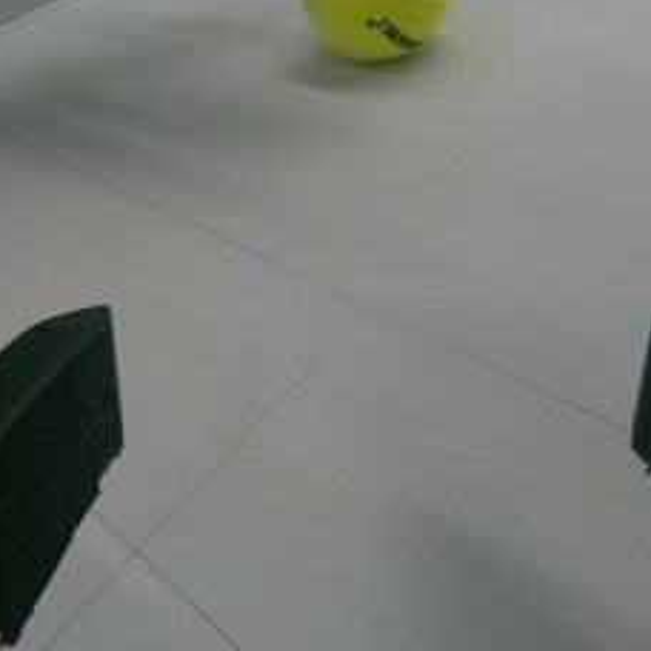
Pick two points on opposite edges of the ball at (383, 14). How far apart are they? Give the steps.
Real size ≈ 6.0 cm
Edges: (306, 14), (443, 14)
Size in pixels = 443 - 306 = 137 px
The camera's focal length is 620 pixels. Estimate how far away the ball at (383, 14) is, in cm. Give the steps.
Distance = focal length × real size / size in pixels = 620 × 6.0 / 137 = 27.2 cm
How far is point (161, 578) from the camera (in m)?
0.143
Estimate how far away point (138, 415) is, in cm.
17.6
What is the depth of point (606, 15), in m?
0.303
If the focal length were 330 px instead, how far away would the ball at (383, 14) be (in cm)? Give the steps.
Distance = focal length × real size / size in pixels = 330 × 6.0 / 137 = 14.5 cm
